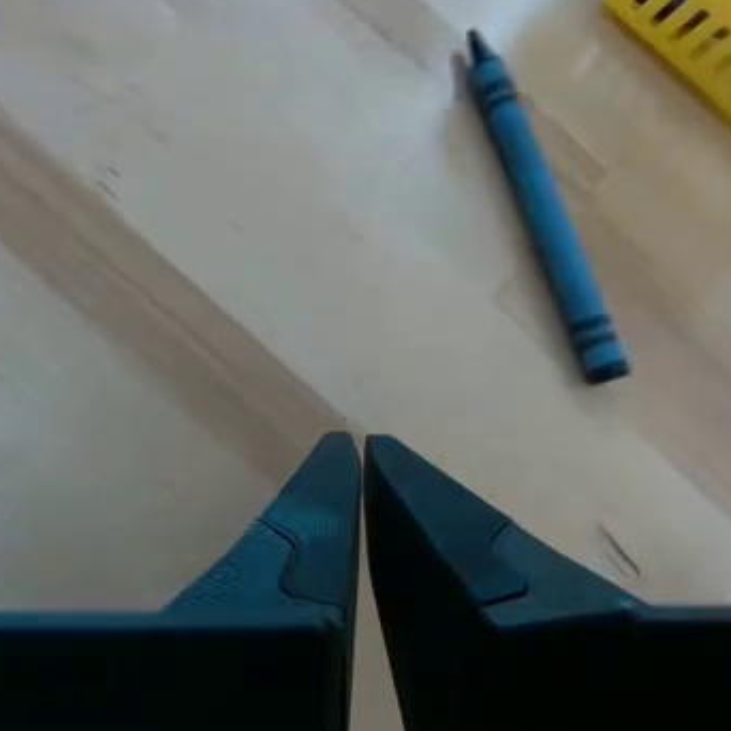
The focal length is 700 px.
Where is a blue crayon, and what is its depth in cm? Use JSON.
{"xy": [599, 349], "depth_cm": 15.3}
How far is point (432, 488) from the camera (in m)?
0.09
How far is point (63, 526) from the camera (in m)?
0.11
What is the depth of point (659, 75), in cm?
19.4
